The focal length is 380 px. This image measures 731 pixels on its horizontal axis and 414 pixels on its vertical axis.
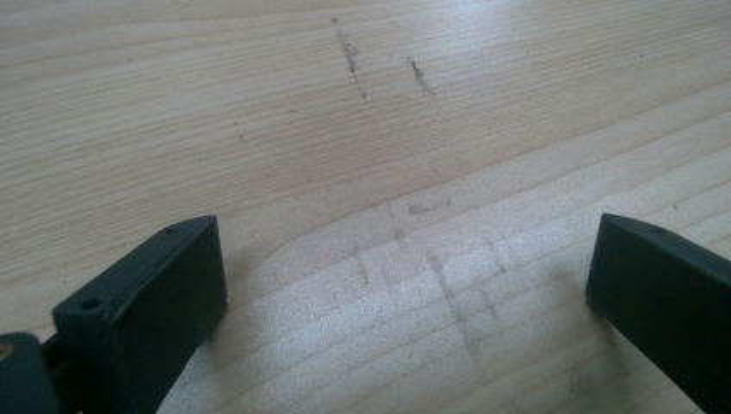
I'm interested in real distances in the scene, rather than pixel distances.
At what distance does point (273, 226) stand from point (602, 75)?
123 millimetres

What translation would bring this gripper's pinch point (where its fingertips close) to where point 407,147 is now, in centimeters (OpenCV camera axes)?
(0.3, -2.6, 0.4)

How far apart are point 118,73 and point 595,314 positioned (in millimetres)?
169

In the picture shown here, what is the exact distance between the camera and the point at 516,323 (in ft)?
0.31

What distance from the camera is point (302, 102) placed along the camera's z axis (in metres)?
0.13

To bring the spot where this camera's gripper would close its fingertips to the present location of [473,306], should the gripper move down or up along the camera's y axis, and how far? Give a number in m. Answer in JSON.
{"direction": "down", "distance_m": 0.018}

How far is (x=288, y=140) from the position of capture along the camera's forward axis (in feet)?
0.39

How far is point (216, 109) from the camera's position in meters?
0.12

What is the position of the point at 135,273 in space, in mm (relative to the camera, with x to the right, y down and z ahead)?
(-38, 11, 61)

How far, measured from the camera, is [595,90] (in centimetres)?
12.7

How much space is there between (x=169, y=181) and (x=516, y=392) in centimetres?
11.1

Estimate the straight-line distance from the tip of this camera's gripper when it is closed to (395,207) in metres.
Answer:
0.009

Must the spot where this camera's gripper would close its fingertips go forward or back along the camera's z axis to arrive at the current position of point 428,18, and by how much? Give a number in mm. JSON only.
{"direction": "forward", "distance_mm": 30}

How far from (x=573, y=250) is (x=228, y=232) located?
3.78 inches

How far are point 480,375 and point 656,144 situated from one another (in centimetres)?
9.3

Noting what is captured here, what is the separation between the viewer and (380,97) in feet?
0.41

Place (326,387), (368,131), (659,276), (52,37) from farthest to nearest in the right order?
(52,37), (368,131), (326,387), (659,276)

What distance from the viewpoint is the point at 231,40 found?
0.14 metres

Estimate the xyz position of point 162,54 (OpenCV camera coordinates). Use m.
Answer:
(-0.075, -0.056, 0.136)

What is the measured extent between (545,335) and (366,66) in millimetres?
102

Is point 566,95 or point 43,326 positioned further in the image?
point 566,95

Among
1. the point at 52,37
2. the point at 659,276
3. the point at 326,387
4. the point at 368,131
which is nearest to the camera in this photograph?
the point at 659,276

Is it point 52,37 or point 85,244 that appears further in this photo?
point 52,37

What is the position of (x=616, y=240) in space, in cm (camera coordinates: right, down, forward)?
(5.2, 0.7, 7.7)

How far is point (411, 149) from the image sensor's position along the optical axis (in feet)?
0.38

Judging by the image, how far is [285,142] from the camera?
11.9 centimetres

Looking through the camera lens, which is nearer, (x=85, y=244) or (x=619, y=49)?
(x=85, y=244)
